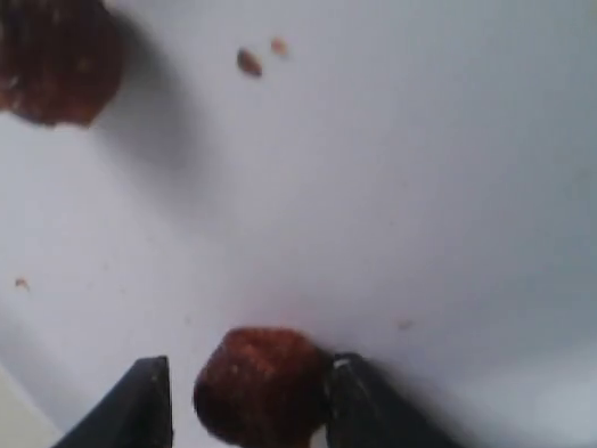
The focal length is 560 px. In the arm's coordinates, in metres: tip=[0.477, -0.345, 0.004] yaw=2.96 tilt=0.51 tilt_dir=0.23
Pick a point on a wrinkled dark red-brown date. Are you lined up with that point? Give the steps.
Wrinkled dark red-brown date: pixel (261, 393)
Going straight down, the gripper lands at: (249, 397)
Offset right in the image ≈ 0.003 m
Offset up in the image ≈ 0.003 m
Image right, in the arm's axes = (cos(yaw), sin(yaw)) = (cos(2.96), sin(2.96)) = (-0.984, 0.181)
Image up, in the arm's axes = (-sin(yaw), cos(yaw)) = (-0.181, -0.984)
Move = offset right * image right + offset up * image up = 0.003 * (-0.984, 0.181) + 0.003 * (-0.181, -0.984) = (-0.003, -0.002) m
Goal = tip + move = (0.477, -0.345) + (-0.003, -0.002) = (0.474, -0.347) m
Distance to move = sqrt((-0.003)^2 + (-0.002)^2) = 0.004 m
Lined up (within 0.02 m)? 0.004 < 0.02, so yes
